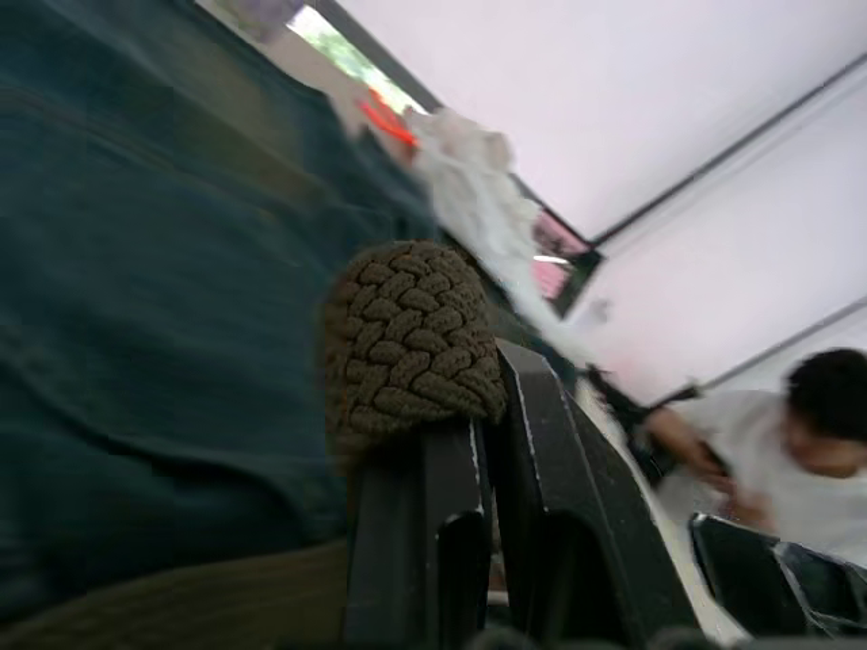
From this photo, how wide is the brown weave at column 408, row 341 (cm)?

2.4 centimetres

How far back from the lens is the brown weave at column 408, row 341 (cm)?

7.2 centimetres

